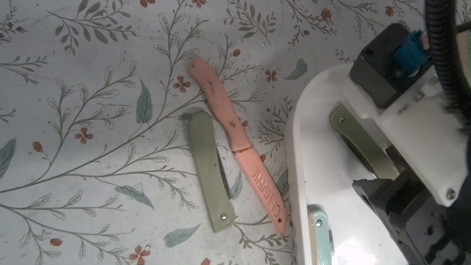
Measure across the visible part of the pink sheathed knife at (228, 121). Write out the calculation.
Actual size: about 16.4 cm
Endpoints: (194, 58), (285, 223)
Size in pixels = sqrt((285 - 194)^2 + (223 - 58)^2) = 188 px
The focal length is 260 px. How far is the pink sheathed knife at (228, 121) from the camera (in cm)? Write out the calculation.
Distance from the camera = focal length * actual size / size in pixels = 260 * 16.4 / 188 = 22.7 cm
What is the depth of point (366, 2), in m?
0.287
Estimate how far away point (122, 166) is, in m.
0.218
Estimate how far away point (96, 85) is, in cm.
21.8
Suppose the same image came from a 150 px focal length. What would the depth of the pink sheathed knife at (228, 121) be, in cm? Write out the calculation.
Distance from the camera = focal length * actual size / size in pixels = 150 * 16.4 / 188 = 13.1 cm
